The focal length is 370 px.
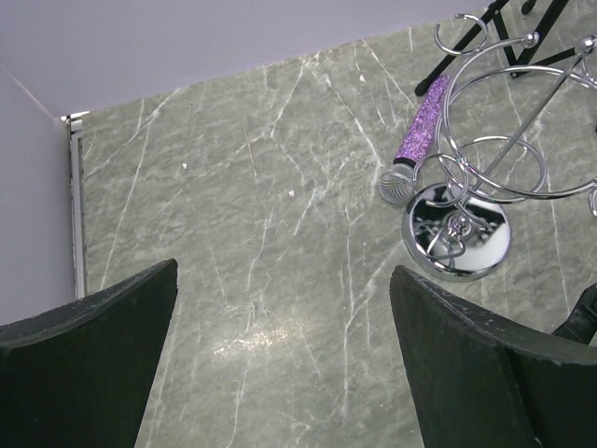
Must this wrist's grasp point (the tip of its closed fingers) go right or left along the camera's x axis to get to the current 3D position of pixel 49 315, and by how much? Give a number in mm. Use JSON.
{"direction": "left", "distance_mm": 54}

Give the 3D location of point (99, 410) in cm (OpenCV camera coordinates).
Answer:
(-5.0, 4.6, 9.1)

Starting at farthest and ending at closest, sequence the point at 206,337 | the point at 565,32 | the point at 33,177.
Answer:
the point at 565,32 → the point at 33,177 → the point at 206,337

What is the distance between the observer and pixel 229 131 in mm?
617

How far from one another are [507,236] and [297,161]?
32.5 centimetres

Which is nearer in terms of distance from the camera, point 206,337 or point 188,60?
point 206,337

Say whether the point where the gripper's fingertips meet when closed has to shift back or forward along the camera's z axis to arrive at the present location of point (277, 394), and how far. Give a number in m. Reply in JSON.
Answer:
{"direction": "forward", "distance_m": 0.310}

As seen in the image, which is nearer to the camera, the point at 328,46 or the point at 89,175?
the point at 89,175

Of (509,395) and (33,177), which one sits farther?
(33,177)

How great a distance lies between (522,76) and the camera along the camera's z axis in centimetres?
61.5

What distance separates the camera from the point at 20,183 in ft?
1.689

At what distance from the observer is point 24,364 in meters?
0.066

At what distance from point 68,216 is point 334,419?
51.7cm

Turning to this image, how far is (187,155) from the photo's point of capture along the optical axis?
1.983 feet

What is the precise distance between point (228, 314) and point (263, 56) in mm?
458

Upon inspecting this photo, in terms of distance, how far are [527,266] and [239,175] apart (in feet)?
1.437

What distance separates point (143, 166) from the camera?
0.603 m

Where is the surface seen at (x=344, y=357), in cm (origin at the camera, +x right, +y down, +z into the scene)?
(6.1, 16.9, 46.9)

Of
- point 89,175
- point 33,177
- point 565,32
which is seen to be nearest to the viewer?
point 33,177

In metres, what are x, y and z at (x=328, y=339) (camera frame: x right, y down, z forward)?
(0.041, 0.148, 0.479)

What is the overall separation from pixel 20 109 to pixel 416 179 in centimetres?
62.6

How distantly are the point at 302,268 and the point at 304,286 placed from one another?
0.026m

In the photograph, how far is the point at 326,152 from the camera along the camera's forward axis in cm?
58.7

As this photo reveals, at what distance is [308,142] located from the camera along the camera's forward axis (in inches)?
23.49

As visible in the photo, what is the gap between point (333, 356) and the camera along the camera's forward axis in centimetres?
47.1

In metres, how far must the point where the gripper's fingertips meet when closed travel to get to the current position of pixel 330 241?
0.385

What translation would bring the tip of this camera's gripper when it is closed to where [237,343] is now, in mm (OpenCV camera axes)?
(-74, 138, 337)
